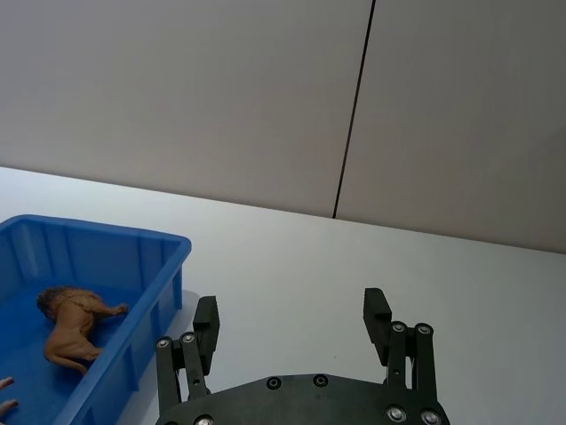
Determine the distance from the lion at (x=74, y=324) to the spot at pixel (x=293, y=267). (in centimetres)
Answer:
25cm.
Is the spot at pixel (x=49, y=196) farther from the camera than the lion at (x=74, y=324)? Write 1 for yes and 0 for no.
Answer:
1
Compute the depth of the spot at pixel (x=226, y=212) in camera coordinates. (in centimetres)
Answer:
56cm.
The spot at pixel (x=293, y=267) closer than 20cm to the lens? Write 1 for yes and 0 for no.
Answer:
0
